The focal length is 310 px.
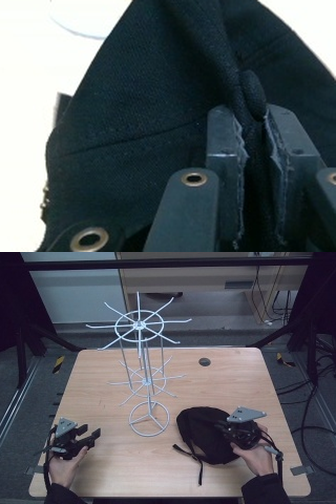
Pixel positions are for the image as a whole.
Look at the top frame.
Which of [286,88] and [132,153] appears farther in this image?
[286,88]

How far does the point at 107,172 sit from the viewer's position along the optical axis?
0.127 metres

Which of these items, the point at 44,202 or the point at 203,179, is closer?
the point at 203,179

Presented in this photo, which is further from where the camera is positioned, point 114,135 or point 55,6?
point 55,6

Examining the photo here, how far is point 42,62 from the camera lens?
252mm

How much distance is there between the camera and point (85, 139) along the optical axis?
0.129m

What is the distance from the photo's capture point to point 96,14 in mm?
276

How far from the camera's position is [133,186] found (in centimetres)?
12.7

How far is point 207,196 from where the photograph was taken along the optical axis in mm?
65

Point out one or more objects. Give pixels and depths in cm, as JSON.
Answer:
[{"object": "black fabric cap", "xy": [205, 82], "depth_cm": 12.1}]

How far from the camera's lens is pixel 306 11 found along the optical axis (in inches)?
10.17

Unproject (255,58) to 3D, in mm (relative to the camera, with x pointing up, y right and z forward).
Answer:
(34, 44, 152)

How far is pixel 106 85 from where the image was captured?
13.0 cm

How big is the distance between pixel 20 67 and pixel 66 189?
0.156 metres

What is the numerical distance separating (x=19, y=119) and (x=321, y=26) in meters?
0.245

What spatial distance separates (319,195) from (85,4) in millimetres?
273

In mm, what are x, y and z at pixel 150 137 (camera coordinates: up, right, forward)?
(-5, -6, 129)
